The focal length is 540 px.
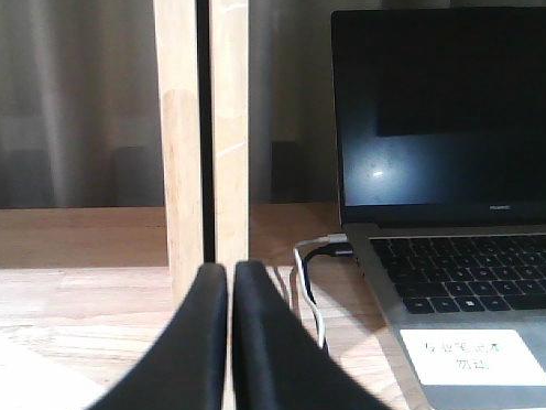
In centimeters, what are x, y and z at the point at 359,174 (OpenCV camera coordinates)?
(8.3, -2.9, 53.1)

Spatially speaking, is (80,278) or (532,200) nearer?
(80,278)

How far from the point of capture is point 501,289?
44.3 centimetres

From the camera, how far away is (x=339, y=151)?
1.747 ft

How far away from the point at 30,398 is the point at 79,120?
1.201 feet

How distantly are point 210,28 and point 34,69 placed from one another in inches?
16.97

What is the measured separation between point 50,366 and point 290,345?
0.331 metres

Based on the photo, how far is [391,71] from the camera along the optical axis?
53.7 centimetres

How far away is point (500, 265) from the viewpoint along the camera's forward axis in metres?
0.476

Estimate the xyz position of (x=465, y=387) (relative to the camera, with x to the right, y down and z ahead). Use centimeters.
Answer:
(11.6, 11.0, 35.2)

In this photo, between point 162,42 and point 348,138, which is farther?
point 348,138

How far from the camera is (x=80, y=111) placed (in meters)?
0.619

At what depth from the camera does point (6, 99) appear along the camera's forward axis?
59.8cm

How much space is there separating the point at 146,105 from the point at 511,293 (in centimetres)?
42.6

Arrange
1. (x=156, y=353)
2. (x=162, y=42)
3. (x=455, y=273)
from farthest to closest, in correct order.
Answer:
(x=455, y=273)
(x=162, y=42)
(x=156, y=353)

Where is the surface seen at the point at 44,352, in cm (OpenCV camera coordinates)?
(-16.0, 10.3, 37.8)

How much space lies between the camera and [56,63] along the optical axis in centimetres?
58.7

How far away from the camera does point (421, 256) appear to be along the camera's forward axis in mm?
486

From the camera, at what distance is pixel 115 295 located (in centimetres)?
44.0

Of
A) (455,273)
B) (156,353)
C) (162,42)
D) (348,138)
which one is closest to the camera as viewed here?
(156,353)

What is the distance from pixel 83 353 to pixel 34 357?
0.107ft

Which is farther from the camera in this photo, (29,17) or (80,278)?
(29,17)

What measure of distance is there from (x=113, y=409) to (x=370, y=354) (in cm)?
34.0
